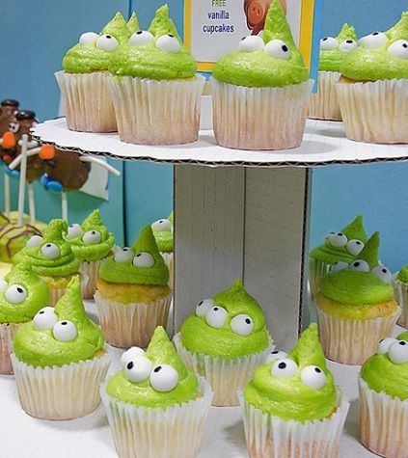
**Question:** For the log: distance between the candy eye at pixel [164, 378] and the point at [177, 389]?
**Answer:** Close to 14 millimetres.

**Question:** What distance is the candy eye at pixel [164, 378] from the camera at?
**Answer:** Approximately 726 millimetres.

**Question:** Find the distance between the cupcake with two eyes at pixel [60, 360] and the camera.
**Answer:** About 783 millimetres from the camera.

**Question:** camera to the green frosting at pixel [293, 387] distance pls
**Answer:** Its depth is about 719 millimetres.

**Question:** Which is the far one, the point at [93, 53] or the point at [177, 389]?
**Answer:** The point at [93, 53] sits farther back.

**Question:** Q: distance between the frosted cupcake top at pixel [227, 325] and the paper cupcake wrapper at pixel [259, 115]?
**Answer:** About 151 millimetres, straight-line.

